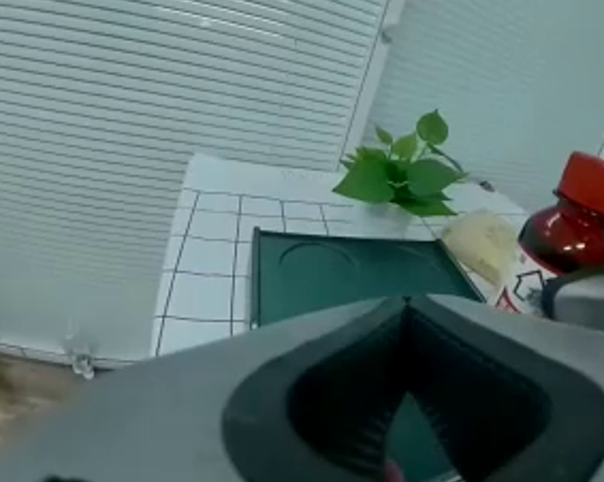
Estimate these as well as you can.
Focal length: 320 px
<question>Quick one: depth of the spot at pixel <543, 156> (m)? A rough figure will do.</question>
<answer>0.85 m</answer>
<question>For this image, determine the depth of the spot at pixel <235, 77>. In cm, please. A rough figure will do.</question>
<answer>58 cm</answer>
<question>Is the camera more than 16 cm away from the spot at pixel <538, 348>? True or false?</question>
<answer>false</answer>
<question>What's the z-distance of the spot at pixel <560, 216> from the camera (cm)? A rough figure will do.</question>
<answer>11 cm</answer>
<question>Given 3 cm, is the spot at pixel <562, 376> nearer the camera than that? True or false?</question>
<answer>false</answer>
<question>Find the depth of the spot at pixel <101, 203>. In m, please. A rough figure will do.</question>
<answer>0.70 m</answer>
